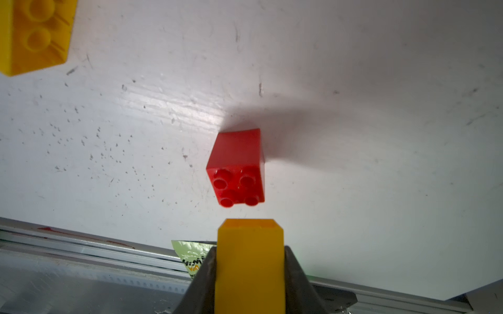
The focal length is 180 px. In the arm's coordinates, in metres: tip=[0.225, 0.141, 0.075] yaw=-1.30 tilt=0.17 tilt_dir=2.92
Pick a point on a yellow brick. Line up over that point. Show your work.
Yellow brick: at (250, 245)
Going straight down, the gripper lands at: (251, 255)
Error right in the image ≈ 0.000 m
Error up in the image ≈ 0.018 m
Image right, in the arm's axes = (cos(yaw), sin(yaw)) = (cos(-1.30), sin(-1.30)) = (0.267, -0.964)
Image up, in the arm's axes = (-sin(yaw), cos(yaw)) = (0.964, 0.267)
Move = error right · image right + error up · image up = 0.000 · (0.267, -0.964) + 0.018 · (0.964, 0.267) = (0.017, 0.005) m
New position = tip + move = (0.225, 0.141) + (0.017, 0.005) = (0.242, 0.146) m
Length of the move = √(0.017² + 0.005²) = 0.018 m
Lined up to begin with (within 0.02 m)? 0.018 < 0.02, so yes
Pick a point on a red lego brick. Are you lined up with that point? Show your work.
Red lego brick: at (234, 168)
Going straight down, the gripper lands at: (251, 255)
Error right in the image ≈ -0.013 m
Error up in the image ≈ 0.032 m
Image right, in the arm's axes = (cos(yaw), sin(yaw)) = (cos(-1.30), sin(-1.30)) = (0.267, -0.964)
Image up, in the arm's axes = (-sin(yaw), cos(yaw)) = (0.964, 0.267)
Move = error right · image right + error up · image up = -0.013 · (0.267, -0.964) + 0.032 · (0.964, 0.267) = (0.027, 0.021) m
New position = tip + move = (0.225, 0.141) + (0.027, 0.021) = (0.252, 0.162) m
Length of the move = √(0.027² + 0.021²) = 0.034 m
Lined up (within 0.02 m)? 0.034 ≥ 0.02, so no
